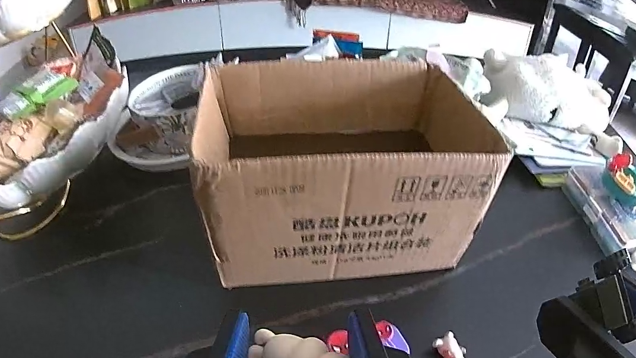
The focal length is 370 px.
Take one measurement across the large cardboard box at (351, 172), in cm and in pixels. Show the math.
True span ≈ 20.6 cm
Edges: (343, 60), (359, 277)
Span in the image = √((359 - 343)² + (277 - 60)²) = 218 px
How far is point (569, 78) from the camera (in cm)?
43.2
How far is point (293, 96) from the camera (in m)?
0.336
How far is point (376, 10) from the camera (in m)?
1.185
